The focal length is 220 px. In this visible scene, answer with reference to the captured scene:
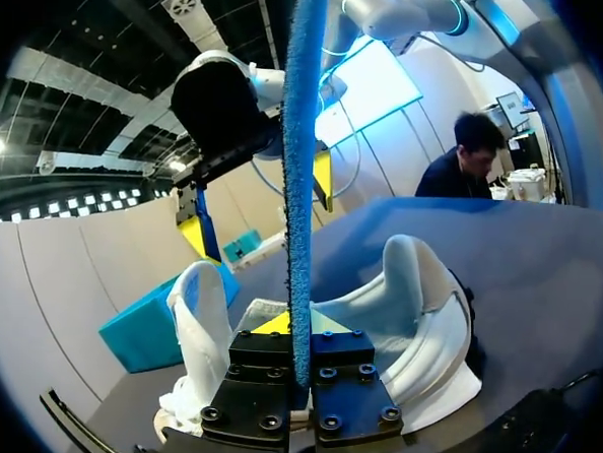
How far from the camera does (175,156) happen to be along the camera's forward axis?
571.5 cm

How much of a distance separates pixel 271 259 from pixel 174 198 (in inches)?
95.88

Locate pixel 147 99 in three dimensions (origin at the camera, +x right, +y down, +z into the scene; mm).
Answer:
(-3472, -2887, 3268)

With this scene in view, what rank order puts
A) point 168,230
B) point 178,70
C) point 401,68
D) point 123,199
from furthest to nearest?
point 123,199
point 178,70
point 168,230
point 401,68

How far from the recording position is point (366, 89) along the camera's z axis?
1.290 meters

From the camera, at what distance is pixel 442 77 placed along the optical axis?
157.0 centimetres

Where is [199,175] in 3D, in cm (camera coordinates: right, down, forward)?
(-9.3, -4.7, 17.6)

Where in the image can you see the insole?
[303, 163]

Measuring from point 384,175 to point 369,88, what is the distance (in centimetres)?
92.2

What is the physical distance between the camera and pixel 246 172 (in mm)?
2246

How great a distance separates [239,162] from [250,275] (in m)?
0.643

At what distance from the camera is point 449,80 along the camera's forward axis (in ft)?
5.072

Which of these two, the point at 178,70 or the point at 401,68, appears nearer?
the point at 401,68

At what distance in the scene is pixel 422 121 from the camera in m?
1.859

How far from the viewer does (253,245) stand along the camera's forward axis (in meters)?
1.820

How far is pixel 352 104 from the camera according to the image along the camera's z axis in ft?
4.638

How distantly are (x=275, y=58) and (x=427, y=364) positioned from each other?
238.34 inches

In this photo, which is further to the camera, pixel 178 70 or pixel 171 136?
pixel 171 136
